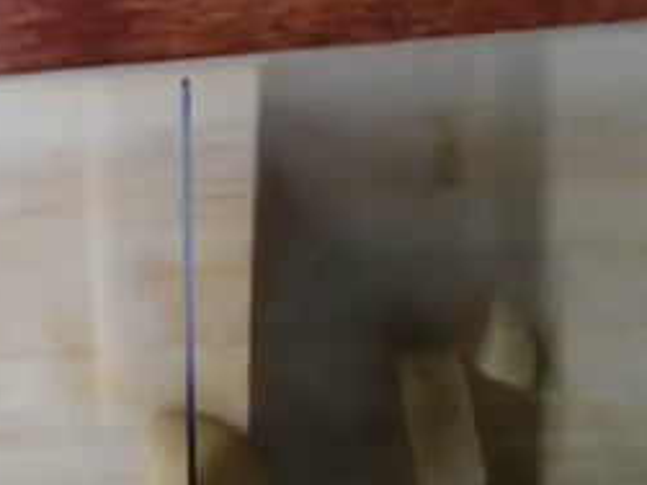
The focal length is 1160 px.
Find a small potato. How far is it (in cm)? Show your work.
Location: (449, 468)
Edges: (411, 437), (474, 426)
Span in pixels = sqrt((474 - 411)**2 + (437 - 426)**2) = 64 px
Actual span ~ 1.7 cm
Depth = focal length * actual span / span in pixels = 1160 * 1.7 / 64 = 30.8 cm
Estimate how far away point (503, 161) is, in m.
0.305
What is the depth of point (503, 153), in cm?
30.5
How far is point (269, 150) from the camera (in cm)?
31.2
